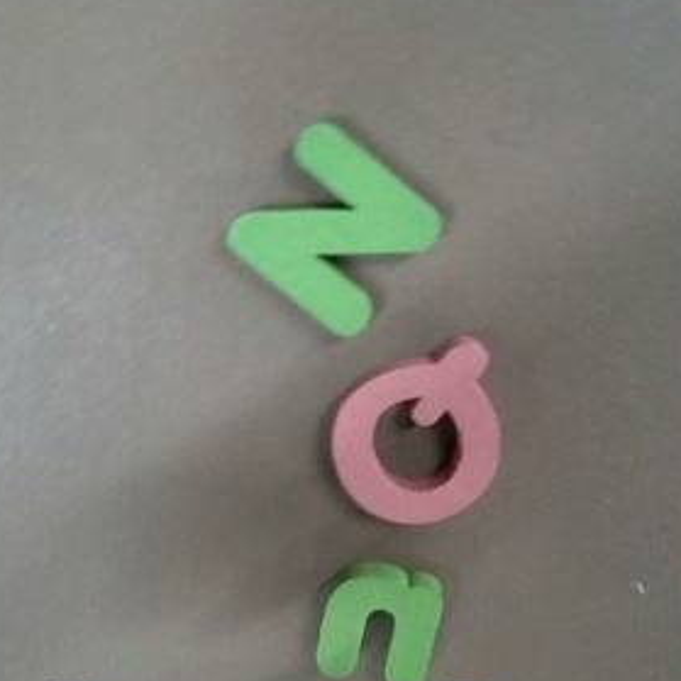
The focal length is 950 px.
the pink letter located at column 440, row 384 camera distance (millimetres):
183
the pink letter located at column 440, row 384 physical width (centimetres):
3.3
